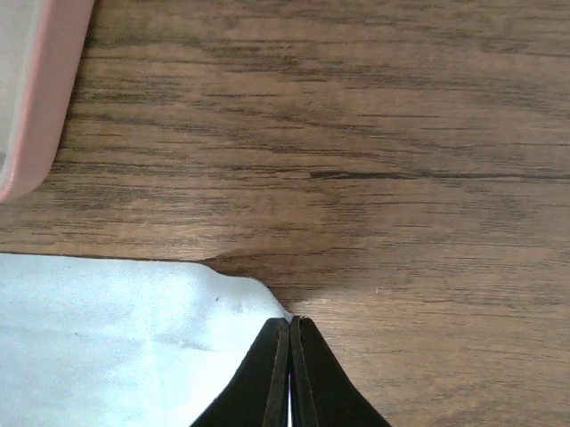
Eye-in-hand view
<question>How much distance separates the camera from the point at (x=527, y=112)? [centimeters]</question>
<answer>roughly 8.7 cm</answer>
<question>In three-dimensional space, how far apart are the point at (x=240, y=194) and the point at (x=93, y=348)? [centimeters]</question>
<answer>roughly 7.5 cm</answer>
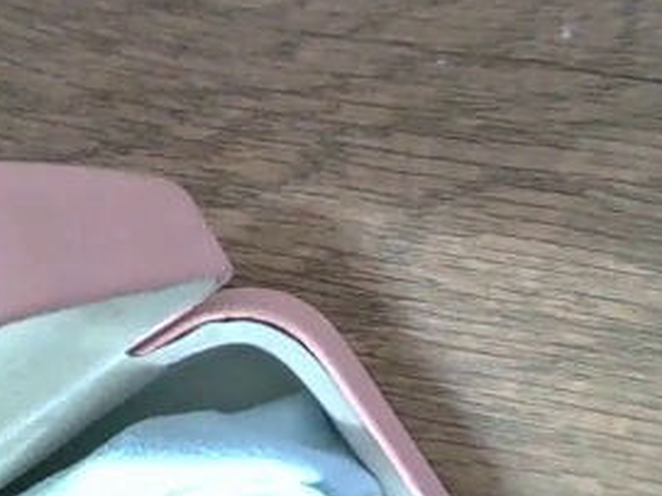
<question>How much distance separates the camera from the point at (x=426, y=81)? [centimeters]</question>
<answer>roughly 13.1 cm</answer>
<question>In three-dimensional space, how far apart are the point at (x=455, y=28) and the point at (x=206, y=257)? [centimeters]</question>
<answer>roughly 4.6 cm</answer>
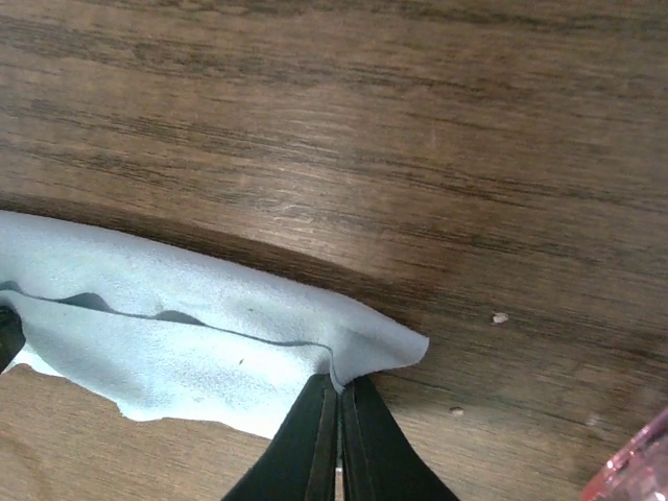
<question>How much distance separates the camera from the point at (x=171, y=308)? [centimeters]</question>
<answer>roughly 9.4 cm</answer>
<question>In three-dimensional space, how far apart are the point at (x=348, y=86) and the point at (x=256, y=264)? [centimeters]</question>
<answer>roughly 4.1 cm</answer>
